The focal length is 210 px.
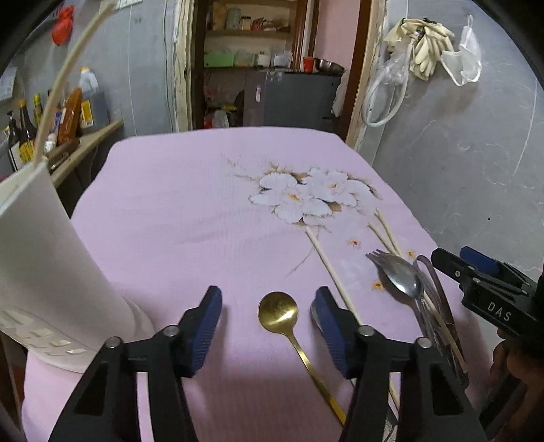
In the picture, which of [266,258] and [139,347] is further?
[266,258]

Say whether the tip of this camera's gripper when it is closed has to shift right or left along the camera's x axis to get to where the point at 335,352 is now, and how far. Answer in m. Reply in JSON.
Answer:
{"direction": "right", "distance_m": 0.030}

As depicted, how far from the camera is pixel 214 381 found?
10.4 centimetres

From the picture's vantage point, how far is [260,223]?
0.206 meters

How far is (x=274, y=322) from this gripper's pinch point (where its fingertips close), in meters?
0.022

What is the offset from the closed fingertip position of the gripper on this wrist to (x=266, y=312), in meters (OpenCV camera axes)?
(-0.001, 0.016, 0.003)

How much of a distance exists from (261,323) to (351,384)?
75 millimetres

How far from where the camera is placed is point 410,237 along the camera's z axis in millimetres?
210

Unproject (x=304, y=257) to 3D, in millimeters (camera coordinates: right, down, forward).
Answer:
(31, 17, 179)

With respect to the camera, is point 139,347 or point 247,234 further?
point 247,234

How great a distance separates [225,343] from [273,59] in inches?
78.80

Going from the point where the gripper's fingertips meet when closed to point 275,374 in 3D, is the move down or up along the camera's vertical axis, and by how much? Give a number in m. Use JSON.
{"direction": "down", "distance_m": 0.051}

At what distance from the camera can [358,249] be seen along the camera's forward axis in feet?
0.617

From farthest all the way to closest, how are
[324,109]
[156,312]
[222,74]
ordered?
[222,74]
[324,109]
[156,312]

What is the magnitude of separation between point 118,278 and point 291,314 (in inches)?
5.75

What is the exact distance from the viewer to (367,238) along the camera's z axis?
20.0 cm

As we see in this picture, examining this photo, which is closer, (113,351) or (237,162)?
(113,351)

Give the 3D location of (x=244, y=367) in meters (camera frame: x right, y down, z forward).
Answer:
(-0.015, 0.082, 0.113)

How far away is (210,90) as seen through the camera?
1435mm

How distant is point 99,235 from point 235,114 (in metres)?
1.682

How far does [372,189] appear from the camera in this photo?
0.279 metres

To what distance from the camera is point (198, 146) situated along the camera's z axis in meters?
0.315

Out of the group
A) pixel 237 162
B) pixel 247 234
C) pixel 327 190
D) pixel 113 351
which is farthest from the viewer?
pixel 237 162

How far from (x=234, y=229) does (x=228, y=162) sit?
140 millimetres

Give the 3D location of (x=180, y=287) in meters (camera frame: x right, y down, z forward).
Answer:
(-0.068, 0.039, 0.149)

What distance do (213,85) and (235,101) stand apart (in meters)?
0.301

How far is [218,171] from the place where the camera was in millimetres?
270
